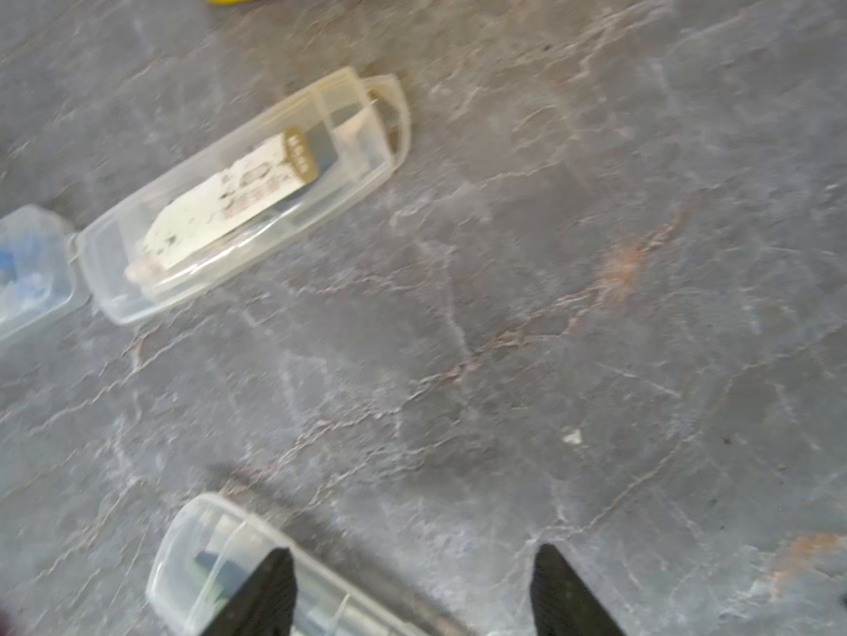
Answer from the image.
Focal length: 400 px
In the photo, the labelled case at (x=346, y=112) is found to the left of the gripper.
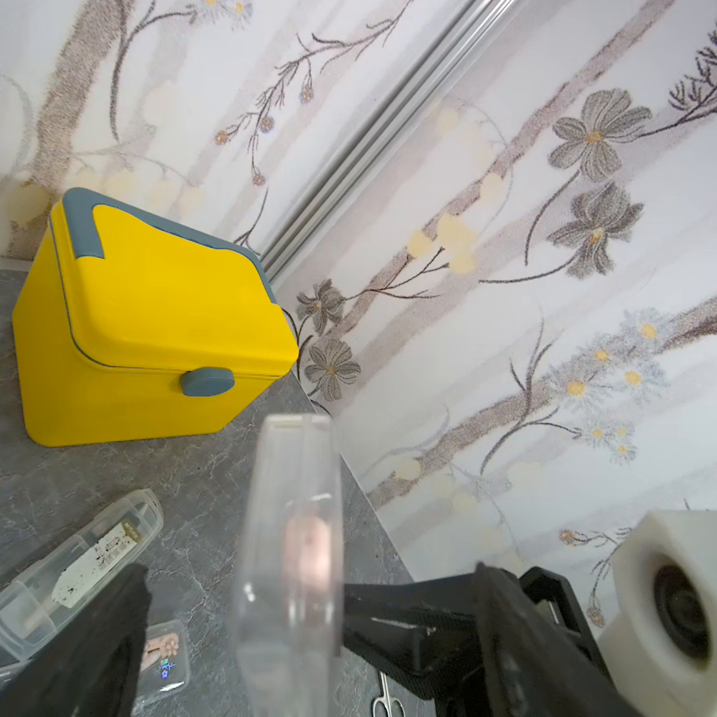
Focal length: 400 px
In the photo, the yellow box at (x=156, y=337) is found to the left of the gripper.
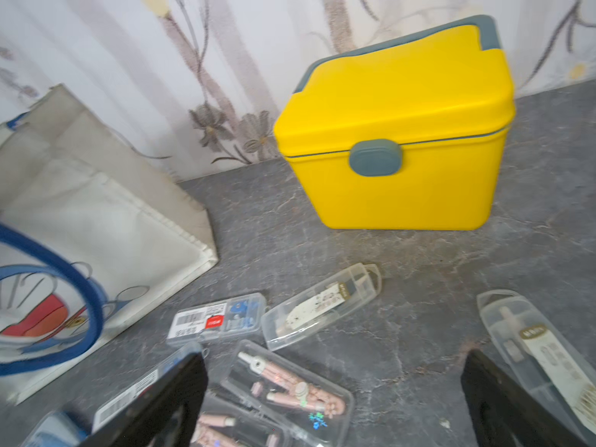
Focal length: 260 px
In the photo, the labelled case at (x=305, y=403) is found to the left of the gripper.
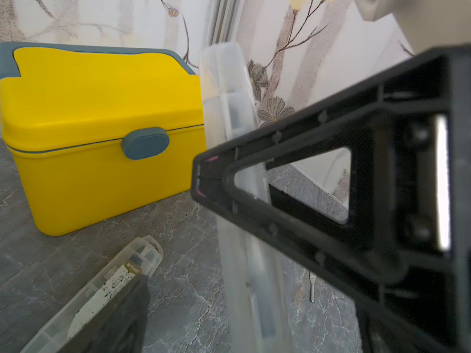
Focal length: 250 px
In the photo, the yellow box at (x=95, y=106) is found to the left of the gripper.
